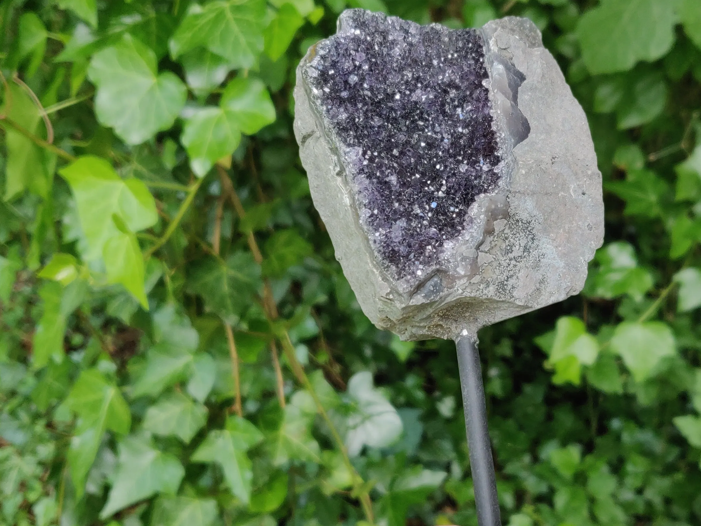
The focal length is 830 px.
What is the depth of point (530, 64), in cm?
24.7
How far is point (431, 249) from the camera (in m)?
0.223
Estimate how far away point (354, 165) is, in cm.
22.0
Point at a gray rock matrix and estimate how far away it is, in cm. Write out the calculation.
Pixel: (447, 170)
Opposite edges: (346, 11), (535, 307)
Apparent size = sqrt((535 - 346)**2 + (307 - 11)**2) = 351 px
Real size ~ 9.8 cm
Depth = focal length * real size / apparent size = 830 * 9.8 / 351 = 23.2 cm
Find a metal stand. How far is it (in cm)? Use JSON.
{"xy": [481, 501], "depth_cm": 22.2}
